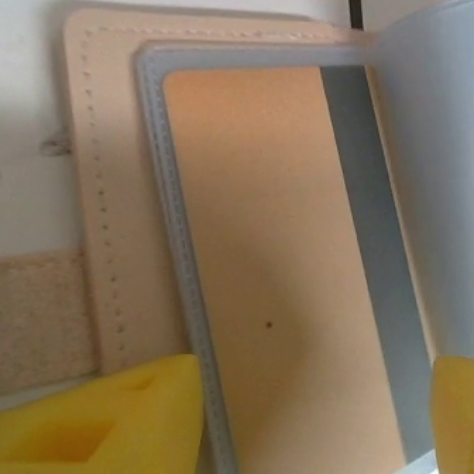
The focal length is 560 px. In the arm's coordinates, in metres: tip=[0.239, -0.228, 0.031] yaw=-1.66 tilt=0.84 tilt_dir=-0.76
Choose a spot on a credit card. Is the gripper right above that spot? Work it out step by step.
Credit card: at (270, 302)
Where the gripper would land: (267, 367)
Gap right in the picture ≈ 0.001 m
Gap up in the picture ≈ 0.012 m
Picture right, in the arm's axes = (cos(yaw), sin(yaw)) = (cos(-1.66), sin(-1.66)) = (-0.089, -0.996)
Picture up, in the arm's axes = (-sin(yaw), cos(yaw)) = (0.996, -0.089)
Move = gap right × picture right + gap up × picture up = 0.001 × (-0.089, -0.996) + 0.012 × (0.996, -0.089) = (0.012, -0.002) m
Goal = tip + move = (0.239, -0.228) + (0.012, -0.002) = (0.251, -0.230) m
Distance to move = √(0.012² + (-0.002)²) = 0.012 m
Lined up (within 0.02 m)? 0.012 < 0.02, so yes
